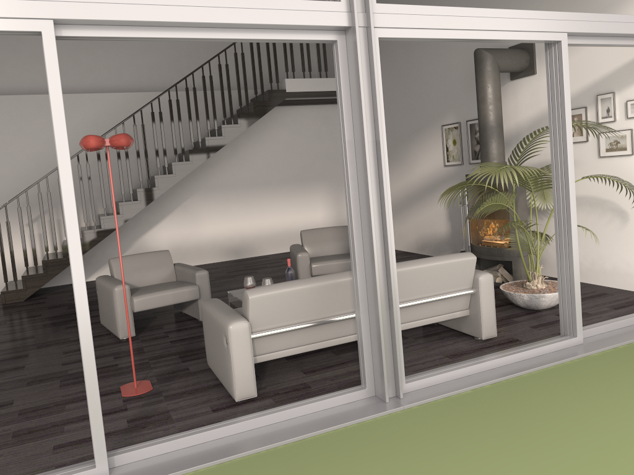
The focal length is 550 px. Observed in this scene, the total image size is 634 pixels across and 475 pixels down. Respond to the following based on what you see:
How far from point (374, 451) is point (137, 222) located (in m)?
7.27

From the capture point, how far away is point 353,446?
9.22 feet

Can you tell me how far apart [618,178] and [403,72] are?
171 inches

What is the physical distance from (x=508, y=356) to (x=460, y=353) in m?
0.43

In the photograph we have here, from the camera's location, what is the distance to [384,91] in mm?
9074

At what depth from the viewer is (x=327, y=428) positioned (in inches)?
118

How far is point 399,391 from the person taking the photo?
3288 millimetres

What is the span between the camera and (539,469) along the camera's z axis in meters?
2.46

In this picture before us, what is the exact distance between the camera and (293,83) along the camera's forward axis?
29.8 feet

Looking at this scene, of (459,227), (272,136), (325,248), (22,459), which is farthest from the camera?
(272,136)

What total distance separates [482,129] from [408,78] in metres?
2.65

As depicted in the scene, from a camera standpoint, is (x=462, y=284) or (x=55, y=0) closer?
(x=55, y=0)

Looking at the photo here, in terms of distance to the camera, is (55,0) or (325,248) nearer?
(55,0)

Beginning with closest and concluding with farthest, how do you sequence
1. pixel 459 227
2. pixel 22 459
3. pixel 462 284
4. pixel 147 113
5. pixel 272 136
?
pixel 22 459
pixel 462 284
pixel 459 227
pixel 147 113
pixel 272 136

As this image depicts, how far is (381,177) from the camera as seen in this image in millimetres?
3204

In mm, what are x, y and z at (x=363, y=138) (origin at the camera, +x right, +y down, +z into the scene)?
(264, -448, 3145)

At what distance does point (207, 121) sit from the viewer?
28.1 ft

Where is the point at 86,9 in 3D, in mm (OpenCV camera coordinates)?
(-1079, -968, 2568)

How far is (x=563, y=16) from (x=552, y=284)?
2.49 meters

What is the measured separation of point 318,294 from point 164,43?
26.3 ft

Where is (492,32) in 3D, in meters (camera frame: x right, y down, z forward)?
(1.13, -1.18, 3.52)

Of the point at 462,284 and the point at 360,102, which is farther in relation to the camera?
the point at 462,284

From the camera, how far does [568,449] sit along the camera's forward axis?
2.60m
